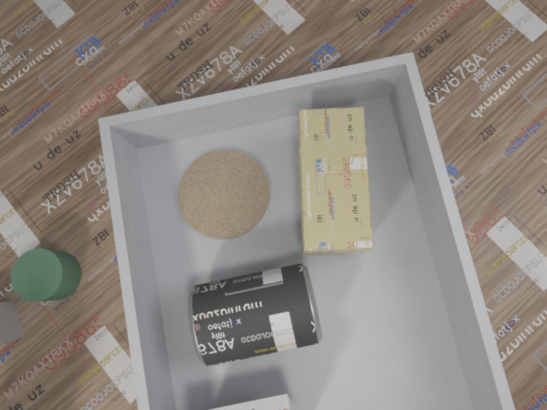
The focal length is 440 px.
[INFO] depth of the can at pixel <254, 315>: 368 millimetres
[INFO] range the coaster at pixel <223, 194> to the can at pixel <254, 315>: 144 millimetres
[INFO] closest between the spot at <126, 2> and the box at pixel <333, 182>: The box at pixel <333, 182>
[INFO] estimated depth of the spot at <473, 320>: 372 millimetres
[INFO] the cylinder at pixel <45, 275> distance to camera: 421 millimetres
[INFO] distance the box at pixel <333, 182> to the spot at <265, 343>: 151 millimetres
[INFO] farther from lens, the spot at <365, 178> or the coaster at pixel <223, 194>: The coaster at pixel <223, 194>
